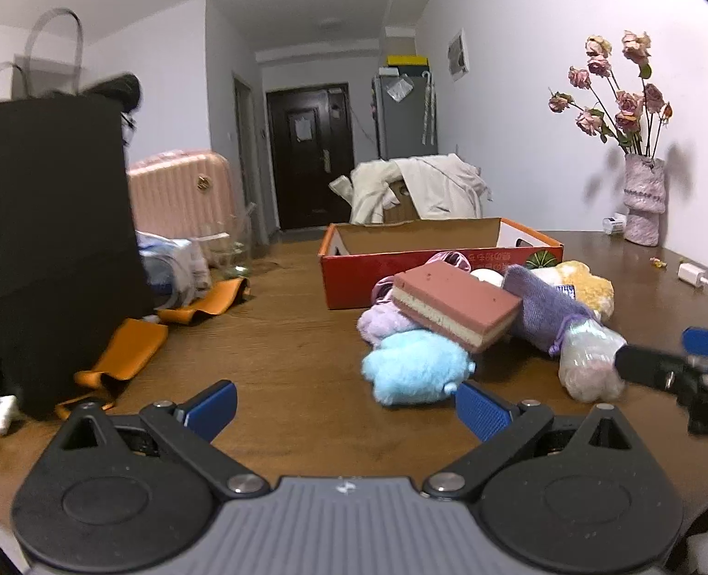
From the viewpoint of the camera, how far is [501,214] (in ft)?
6.051

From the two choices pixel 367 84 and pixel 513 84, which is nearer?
pixel 513 84

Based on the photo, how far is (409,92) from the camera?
9.208ft

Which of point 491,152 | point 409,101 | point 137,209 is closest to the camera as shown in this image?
point 137,209

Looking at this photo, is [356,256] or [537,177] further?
[537,177]

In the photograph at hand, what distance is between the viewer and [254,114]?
389.2 cm

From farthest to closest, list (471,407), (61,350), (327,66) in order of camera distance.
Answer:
(327,66) → (61,350) → (471,407)

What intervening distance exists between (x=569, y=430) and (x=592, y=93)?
1295 millimetres

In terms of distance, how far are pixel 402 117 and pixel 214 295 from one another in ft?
9.740

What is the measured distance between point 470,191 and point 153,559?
4.494 feet

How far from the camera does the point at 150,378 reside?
306mm

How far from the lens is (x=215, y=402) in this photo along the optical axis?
0.116 m

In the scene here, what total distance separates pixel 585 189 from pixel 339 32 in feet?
12.608

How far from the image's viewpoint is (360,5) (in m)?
2.664

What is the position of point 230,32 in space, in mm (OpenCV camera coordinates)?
(-1279, -2707, 2731)

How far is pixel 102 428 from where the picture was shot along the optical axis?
2.67 inches

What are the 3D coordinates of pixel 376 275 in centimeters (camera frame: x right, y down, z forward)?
(2.7, -1.5, 41.7)

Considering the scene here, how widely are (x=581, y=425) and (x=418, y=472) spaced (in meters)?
0.144

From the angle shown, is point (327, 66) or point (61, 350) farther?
point (327, 66)

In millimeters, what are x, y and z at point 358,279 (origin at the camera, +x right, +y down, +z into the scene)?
(5, -9, 420)

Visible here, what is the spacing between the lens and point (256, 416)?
0.252 metres

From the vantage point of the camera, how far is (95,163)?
308 mm

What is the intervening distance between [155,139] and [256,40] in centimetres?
207.1
